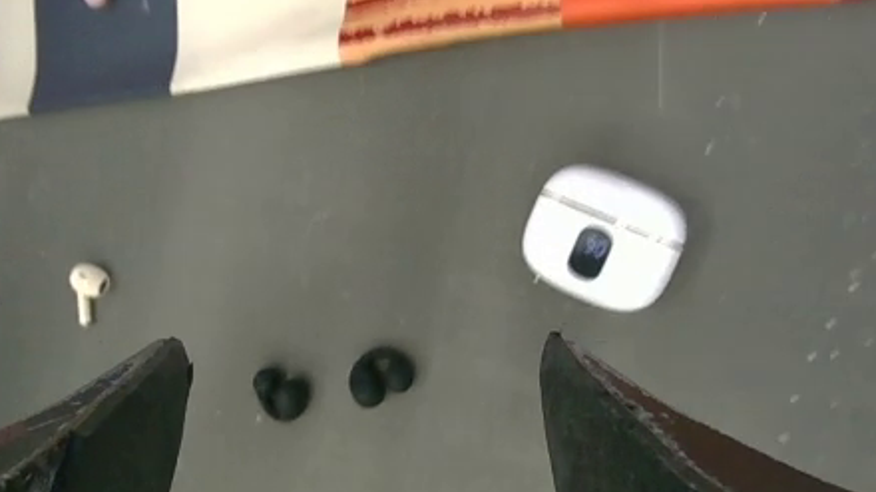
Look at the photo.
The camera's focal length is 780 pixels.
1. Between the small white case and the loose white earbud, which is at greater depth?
loose white earbud
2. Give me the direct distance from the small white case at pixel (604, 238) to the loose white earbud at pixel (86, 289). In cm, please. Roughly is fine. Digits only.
25
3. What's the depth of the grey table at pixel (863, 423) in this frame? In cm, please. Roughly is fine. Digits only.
26
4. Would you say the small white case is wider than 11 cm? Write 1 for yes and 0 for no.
0
